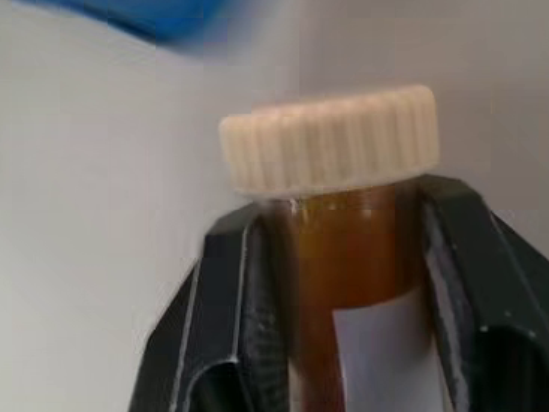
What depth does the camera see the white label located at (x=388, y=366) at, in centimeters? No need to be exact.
9 centimetres
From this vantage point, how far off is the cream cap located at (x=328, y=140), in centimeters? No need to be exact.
8 centimetres
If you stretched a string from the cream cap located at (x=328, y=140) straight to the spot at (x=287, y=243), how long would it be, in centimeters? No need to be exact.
2 centimetres
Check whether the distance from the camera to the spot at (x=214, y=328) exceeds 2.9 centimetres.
yep
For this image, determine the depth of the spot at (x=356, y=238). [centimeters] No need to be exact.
9 centimetres
